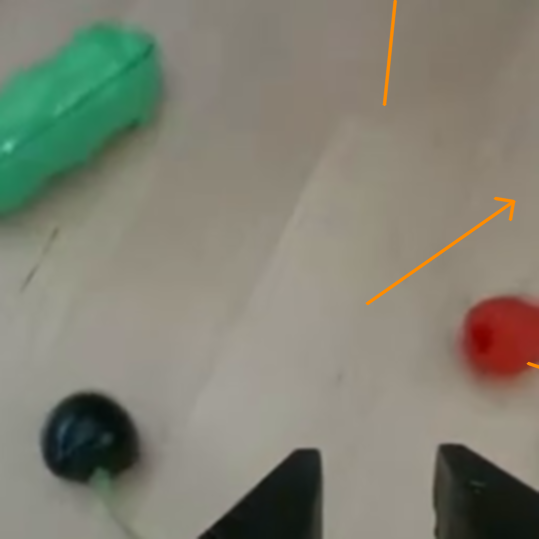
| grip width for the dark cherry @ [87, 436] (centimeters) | 2.3 |
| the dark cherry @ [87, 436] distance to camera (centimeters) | 17.1 |
